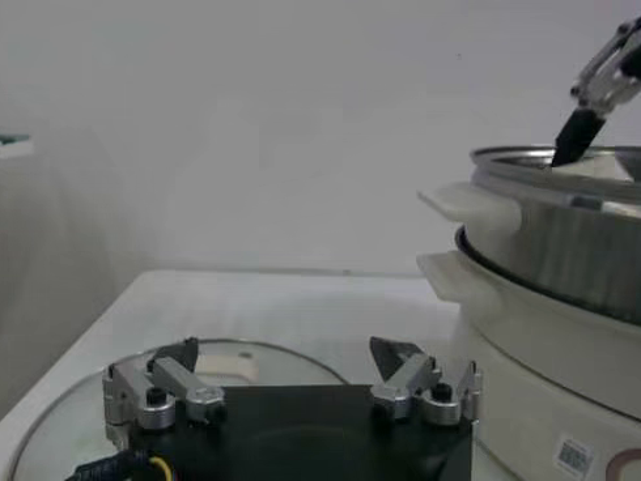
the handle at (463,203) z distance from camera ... 11.4 in
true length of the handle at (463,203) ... 2.8 in
